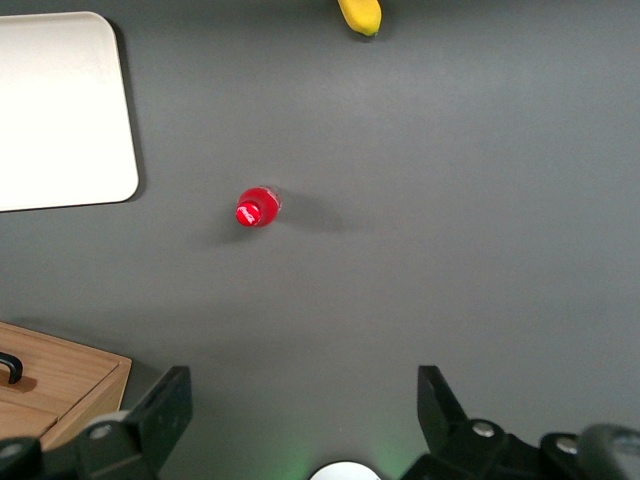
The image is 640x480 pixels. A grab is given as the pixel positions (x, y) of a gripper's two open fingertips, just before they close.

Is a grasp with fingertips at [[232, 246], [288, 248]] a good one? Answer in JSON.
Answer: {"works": false, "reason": "misses"}

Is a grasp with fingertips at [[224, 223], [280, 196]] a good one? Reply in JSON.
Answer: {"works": true}

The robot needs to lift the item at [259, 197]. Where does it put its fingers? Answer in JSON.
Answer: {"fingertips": [[252, 241], [257, 180]]}

